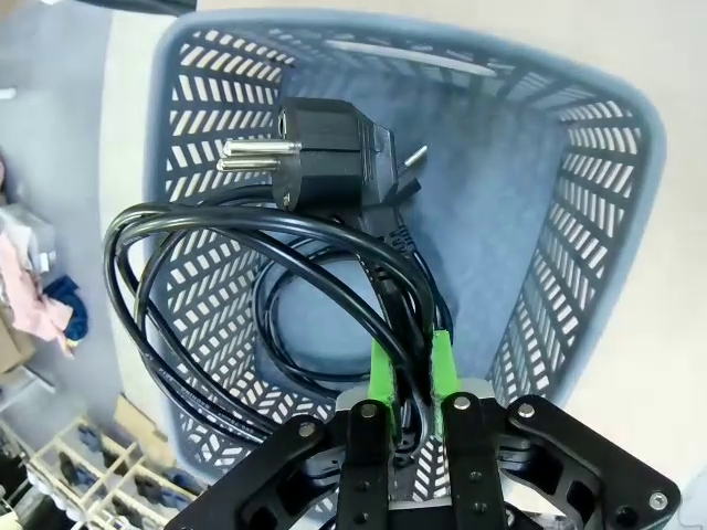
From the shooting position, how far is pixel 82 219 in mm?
1603

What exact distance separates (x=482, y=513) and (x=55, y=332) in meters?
2.460

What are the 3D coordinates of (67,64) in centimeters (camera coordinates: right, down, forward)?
(-131.5, -94.7, 131.6)

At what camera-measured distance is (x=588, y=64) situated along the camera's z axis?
8.15 inches

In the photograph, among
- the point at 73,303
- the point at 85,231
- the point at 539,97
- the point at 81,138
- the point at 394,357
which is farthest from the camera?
the point at 73,303

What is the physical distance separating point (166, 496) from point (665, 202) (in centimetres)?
279.0

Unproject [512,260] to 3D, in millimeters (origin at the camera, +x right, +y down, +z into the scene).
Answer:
(110, -8, 266)

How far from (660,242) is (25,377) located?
3811 mm

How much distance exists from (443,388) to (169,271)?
0.552 ft

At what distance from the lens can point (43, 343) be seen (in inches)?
84.85

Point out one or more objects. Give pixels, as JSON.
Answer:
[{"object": "cable", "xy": [389, 292]}]

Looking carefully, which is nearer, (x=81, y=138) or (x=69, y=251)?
(x=81, y=138)

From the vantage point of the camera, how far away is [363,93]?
0.252m

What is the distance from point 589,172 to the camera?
179 mm

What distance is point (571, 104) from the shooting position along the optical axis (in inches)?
6.46

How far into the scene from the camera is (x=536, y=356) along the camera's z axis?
20.6 centimetres

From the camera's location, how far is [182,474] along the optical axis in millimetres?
2122

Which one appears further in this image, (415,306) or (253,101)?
(253,101)
